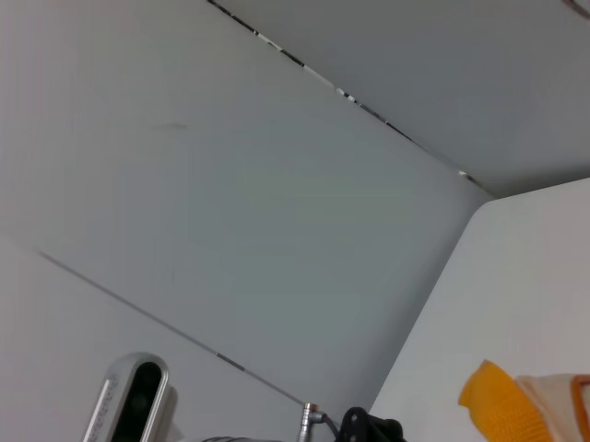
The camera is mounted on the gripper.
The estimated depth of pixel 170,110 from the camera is 30.5 in.
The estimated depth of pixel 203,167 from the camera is 30.8 in.
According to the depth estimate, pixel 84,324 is 29.7 in from the camera.
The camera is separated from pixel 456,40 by 21.3 in.
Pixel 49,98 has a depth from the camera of 29.4 in.
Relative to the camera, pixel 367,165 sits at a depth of 32.3 in.
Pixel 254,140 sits 31.3 in from the camera.
